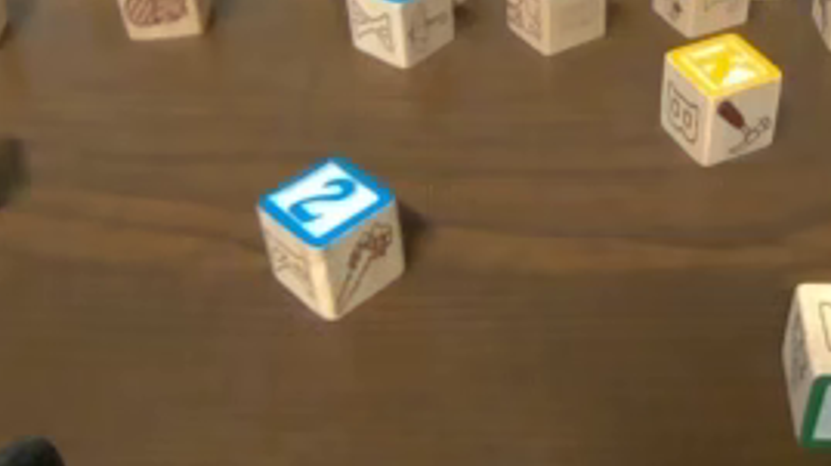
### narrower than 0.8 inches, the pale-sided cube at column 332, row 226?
no

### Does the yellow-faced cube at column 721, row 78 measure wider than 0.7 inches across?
yes

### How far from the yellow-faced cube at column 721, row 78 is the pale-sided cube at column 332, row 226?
About 14 centimeters apart.

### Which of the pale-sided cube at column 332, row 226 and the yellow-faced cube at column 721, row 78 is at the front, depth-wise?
The pale-sided cube is nearer.

